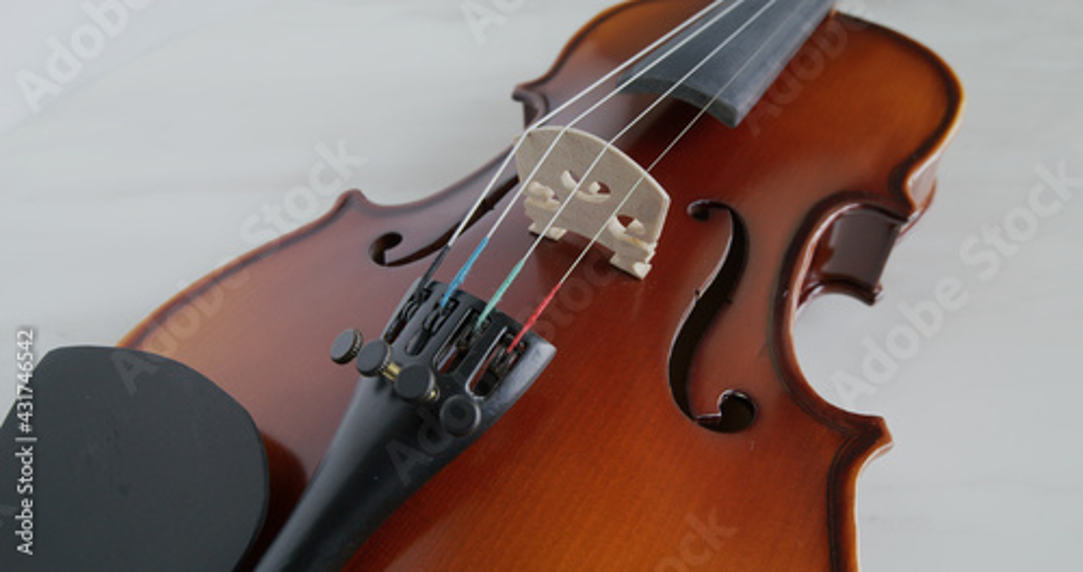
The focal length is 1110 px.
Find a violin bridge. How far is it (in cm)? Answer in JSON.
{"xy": [592, 196], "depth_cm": 26.2}
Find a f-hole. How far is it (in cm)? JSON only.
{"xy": [705, 319], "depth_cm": 26.8}
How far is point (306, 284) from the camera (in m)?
0.270
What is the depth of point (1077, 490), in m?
0.297
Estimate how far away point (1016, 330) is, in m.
0.331
